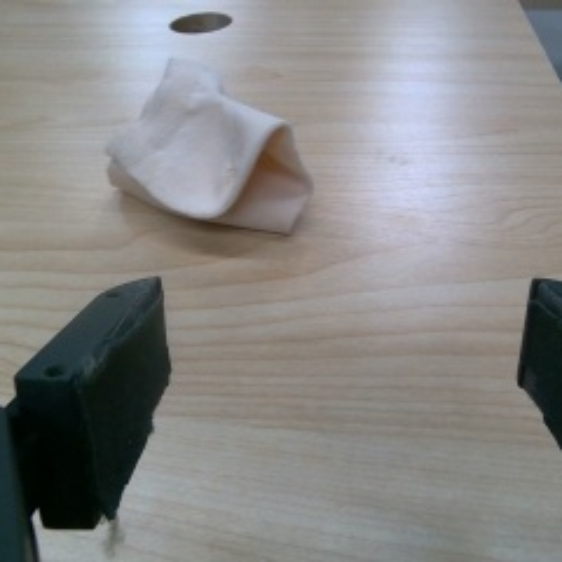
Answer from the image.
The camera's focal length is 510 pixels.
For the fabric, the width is 1.9 inches.
